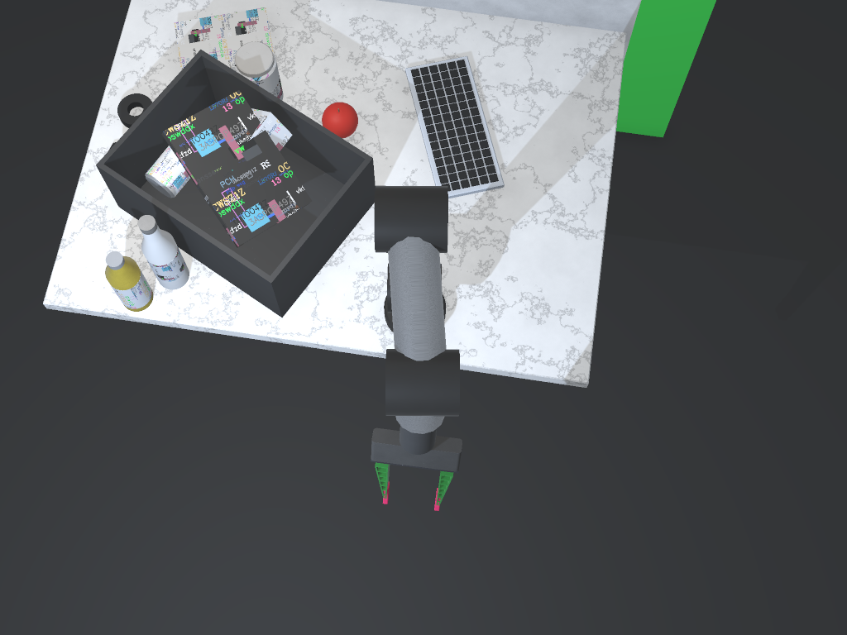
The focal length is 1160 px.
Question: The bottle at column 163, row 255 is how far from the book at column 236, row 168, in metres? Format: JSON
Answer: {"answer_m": 0.20}

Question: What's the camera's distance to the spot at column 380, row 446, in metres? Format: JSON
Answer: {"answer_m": 1.62}

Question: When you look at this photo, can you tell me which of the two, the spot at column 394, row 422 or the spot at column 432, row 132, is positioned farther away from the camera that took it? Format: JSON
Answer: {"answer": "spot at column 394, row 422"}

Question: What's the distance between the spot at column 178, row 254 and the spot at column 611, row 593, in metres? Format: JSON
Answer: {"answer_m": 1.43}

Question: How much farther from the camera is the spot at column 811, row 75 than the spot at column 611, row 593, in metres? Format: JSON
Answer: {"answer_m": 0.53}

